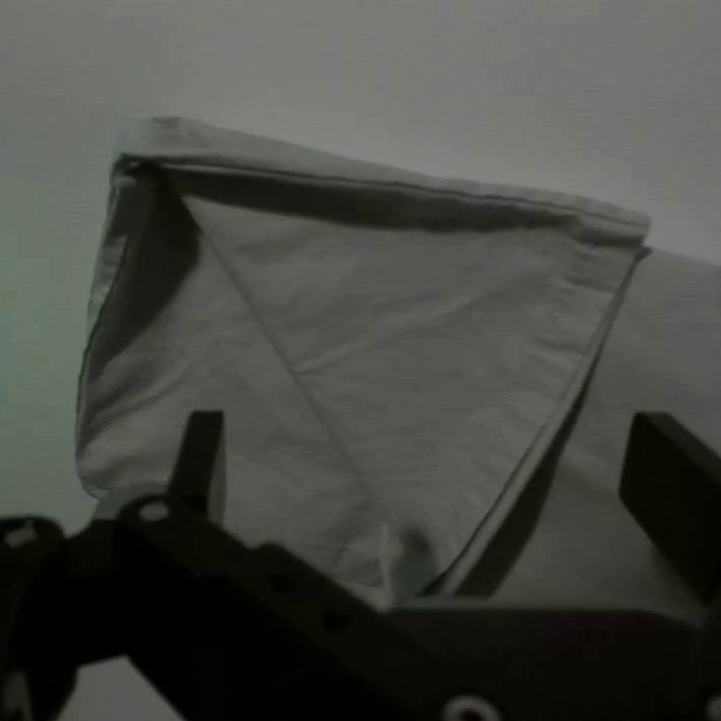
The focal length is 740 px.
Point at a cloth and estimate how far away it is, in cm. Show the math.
Pixel: (368, 304)
Endpoints: (90, 317), (569, 411)
Apparent size = sqrt((569 - 90)^2 + (411 - 317)^2) = 488 px
Actual size: about 18.3 cm
Depth = focal length * actual size / apparent size = 740 * 18.3 / 488 = 27.8 cm
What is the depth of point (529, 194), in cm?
23.7
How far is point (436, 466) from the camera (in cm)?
26.8
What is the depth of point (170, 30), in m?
0.279
